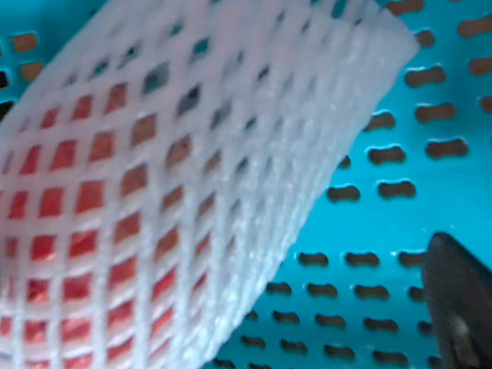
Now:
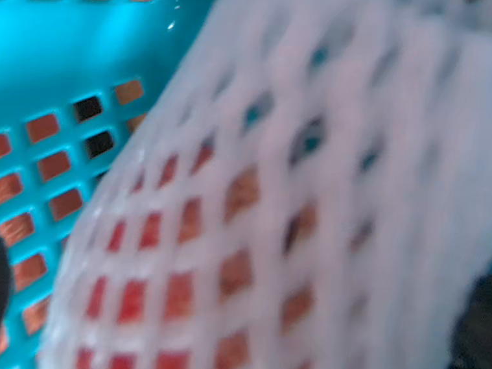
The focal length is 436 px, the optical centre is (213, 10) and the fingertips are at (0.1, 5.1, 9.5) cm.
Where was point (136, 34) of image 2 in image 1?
out of view
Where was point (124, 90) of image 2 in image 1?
[21, 40]
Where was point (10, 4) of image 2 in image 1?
out of view
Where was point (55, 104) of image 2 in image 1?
out of view
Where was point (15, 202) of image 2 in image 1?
out of view
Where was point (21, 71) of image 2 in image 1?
out of view
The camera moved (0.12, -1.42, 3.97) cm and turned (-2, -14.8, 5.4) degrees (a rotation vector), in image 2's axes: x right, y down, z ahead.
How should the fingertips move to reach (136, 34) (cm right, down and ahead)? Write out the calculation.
Match in image 1: out of view, so can't triangulate
Estimated depth ~ 13.6 cm
Right of the camera = (x - centre x) * depth / focal length = (136 - 213) * 13.6 / 436 = -2.4 cm
Down from the camera = (y - centre y) * depth / focal length = (34 - 10) * 13.6 / 436 = 0.7 cm
Offset = (right, down, depth) - fingertips = (-2.4, 0.7, 13.6) - (0.1, 5.1, 9.5) = (-2.5, -4.4, 4.1) cm
Is that point where the fingertips would close? no
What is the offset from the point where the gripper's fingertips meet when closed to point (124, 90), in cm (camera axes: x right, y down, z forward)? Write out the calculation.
Match in image 1: (21, 40)
Lens distortion: small
With the camera's turn undone = (21, 40) rotated by (2, 14.8, -5.4) degrees = (147, 35)
Disparity in y = 35 - 90 = -55 px
Pixels from centre = 35 - 10 = 25 px
Depth = (focal length * move down - pixels from centre * move ahead) / disparity = (436 * (-1.42) - 25 * 3.97) / (-55) = (-619.12 - 99.25) / (-55) = -718.37 / (-55) = 13.1 cm
Right of the camera ~ -2.7 cm
Down from the camera ~ 2.2 cm
Offset = (right, down, depth) - fingertips = (-2.7, 2.2, 13.1) - (0.1, 5.1, 9.5) = (-2.8, -2.9, 3.6) cm
Is that point where the fingertips would close? no
